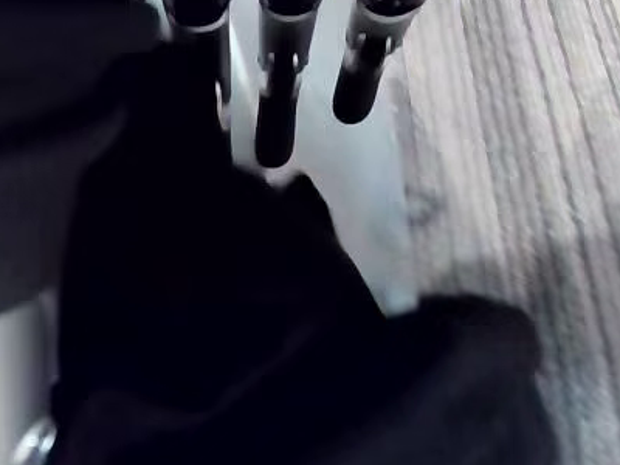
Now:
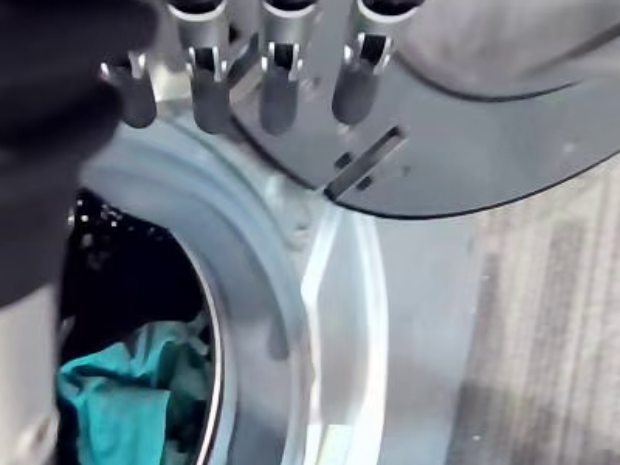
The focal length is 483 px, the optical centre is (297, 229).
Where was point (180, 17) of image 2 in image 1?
on the gripper
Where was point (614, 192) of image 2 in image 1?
moved
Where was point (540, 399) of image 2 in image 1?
on the gripper
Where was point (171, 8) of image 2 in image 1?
on the gripper
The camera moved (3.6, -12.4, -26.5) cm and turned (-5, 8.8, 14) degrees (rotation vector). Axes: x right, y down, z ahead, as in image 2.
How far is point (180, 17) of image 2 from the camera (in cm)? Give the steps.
Same point in image 1: it moves with the camera, so can't triangulate
Depth by eye ≈ 11.9 cm
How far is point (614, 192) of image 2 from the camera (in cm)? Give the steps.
Same point in image 1: it moved, so can't triangulate
Depth by eye ≈ 5.3 cm
